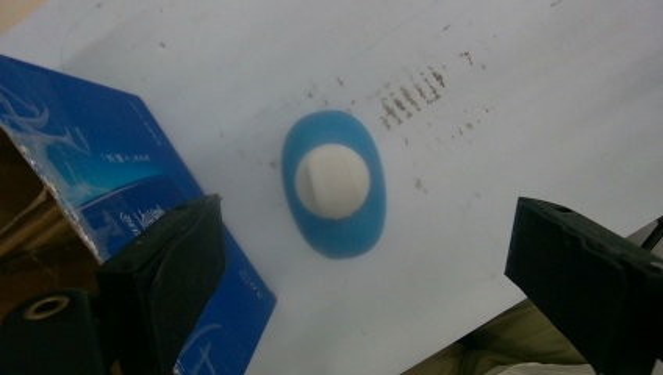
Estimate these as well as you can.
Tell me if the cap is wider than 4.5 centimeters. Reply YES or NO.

NO

